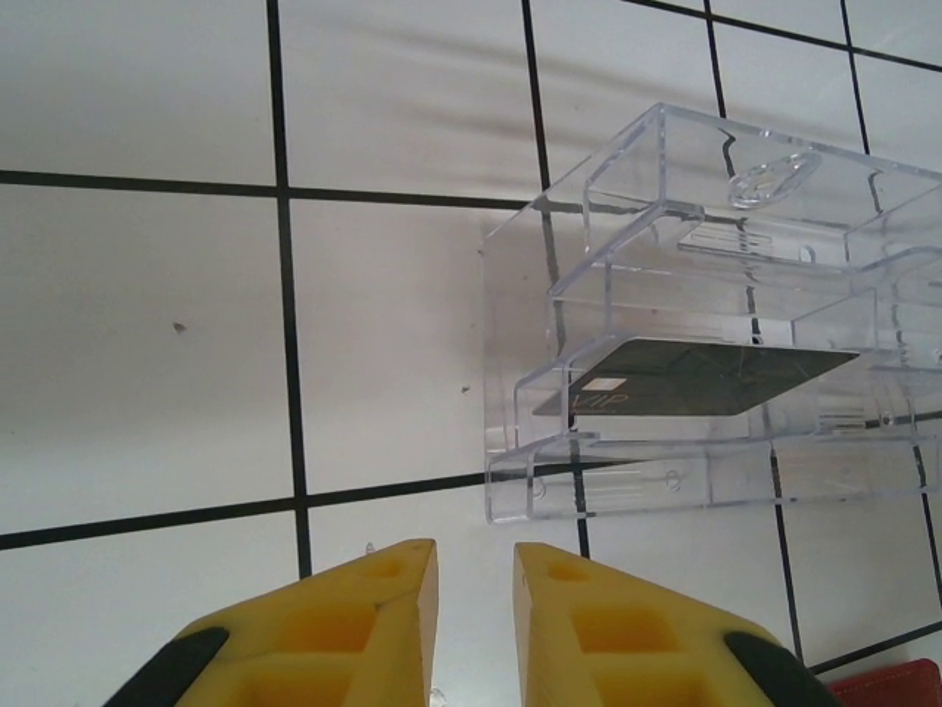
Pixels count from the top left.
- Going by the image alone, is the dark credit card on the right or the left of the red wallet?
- left
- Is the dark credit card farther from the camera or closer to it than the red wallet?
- closer
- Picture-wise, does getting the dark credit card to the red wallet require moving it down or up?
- down
